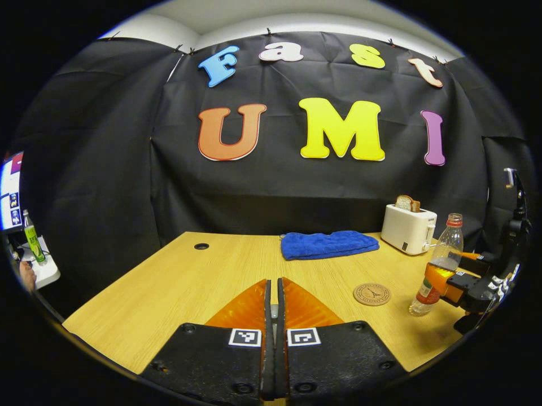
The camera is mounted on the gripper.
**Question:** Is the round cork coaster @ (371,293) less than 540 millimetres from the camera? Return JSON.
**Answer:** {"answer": true}

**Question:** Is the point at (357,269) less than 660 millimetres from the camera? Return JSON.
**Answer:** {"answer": true}

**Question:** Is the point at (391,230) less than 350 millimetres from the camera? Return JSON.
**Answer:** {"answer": false}

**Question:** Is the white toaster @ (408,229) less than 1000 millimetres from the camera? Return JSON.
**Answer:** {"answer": true}

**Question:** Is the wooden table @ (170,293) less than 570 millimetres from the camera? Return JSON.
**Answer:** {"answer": true}

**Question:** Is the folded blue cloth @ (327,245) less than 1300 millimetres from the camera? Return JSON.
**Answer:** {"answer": true}

